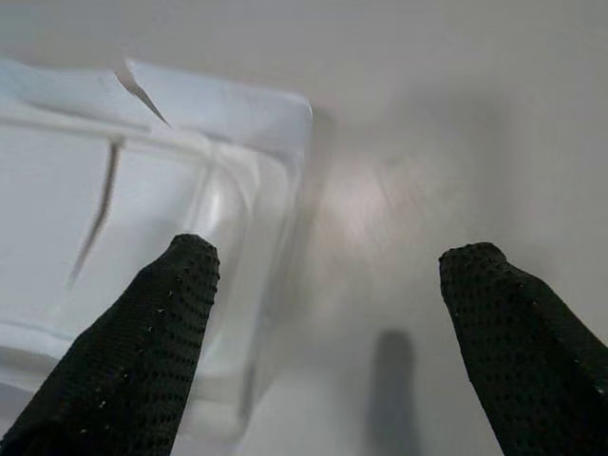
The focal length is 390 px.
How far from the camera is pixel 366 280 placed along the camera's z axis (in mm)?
129

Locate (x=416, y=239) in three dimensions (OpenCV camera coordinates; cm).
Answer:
(3.9, 0.5, 13.2)

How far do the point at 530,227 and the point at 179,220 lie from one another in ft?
0.391

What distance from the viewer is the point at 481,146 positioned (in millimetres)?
143

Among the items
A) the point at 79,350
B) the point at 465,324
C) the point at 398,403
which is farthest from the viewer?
the point at 398,403

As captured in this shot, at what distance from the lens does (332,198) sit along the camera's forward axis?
0.453 feet

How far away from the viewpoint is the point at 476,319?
0.081 metres

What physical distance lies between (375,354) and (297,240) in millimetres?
45

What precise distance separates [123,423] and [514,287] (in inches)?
2.68

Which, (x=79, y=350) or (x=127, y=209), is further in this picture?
(x=127, y=209)

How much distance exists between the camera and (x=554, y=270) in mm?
126

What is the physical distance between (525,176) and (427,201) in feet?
0.122

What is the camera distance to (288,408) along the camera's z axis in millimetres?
119

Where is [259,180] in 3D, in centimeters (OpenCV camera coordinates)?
(-1.6, -1.6, 14.1)

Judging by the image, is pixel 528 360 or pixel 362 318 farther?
pixel 362 318

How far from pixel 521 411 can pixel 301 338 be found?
0.071 metres

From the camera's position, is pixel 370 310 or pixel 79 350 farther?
pixel 370 310

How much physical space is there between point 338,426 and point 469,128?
0.114m

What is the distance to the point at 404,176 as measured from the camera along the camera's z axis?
141 millimetres

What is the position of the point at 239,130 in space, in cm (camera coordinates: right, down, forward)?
(-2.3, -3.4, 14.0)

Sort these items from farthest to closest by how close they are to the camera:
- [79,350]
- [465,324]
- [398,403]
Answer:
[398,403], [465,324], [79,350]

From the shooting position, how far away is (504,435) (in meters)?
0.070

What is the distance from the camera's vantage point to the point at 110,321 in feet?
0.206
